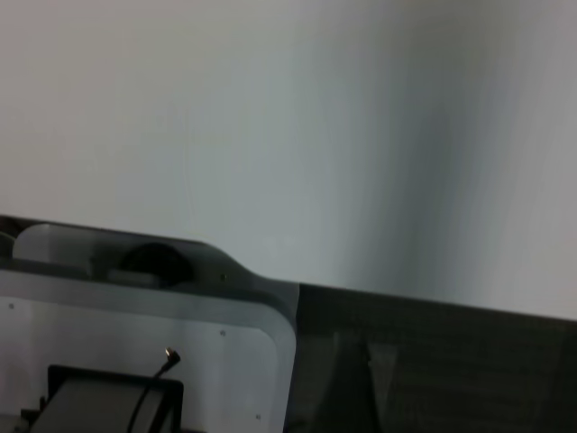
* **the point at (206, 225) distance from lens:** 16.8 inches
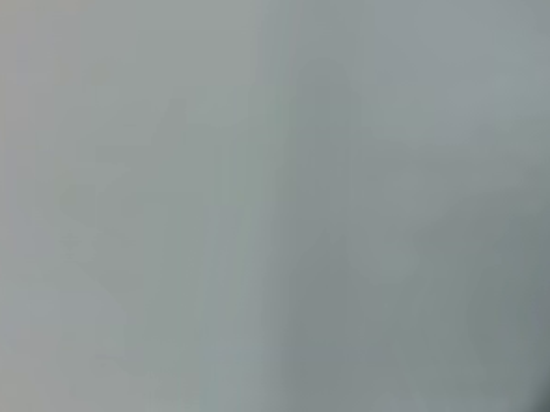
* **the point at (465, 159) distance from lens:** 4.8 inches
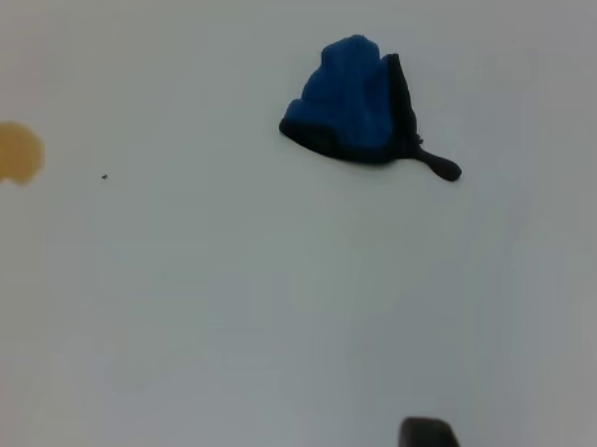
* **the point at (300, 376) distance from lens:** 19.6 inches
